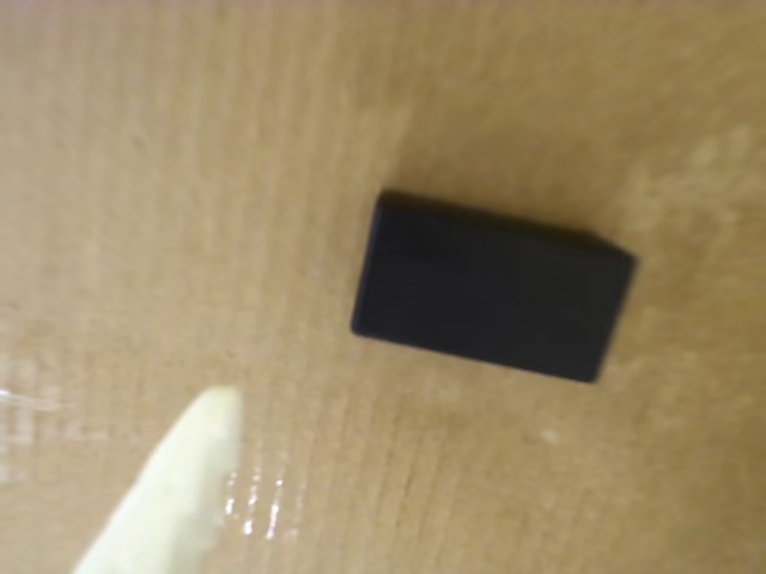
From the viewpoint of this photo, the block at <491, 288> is 14.4 cm away.
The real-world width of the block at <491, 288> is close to 2.1 cm.
